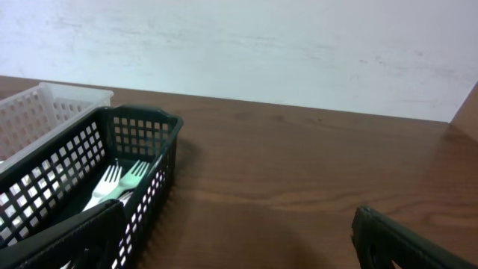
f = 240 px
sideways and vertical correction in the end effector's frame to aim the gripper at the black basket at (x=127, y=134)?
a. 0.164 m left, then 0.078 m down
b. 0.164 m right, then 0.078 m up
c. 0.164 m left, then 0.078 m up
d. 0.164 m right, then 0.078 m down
a
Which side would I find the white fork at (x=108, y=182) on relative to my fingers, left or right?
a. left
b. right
a
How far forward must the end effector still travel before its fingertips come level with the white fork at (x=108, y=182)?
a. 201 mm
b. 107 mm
a
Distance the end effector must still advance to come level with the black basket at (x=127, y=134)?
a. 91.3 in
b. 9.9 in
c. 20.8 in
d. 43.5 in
b
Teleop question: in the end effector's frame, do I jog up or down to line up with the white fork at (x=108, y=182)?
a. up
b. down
b
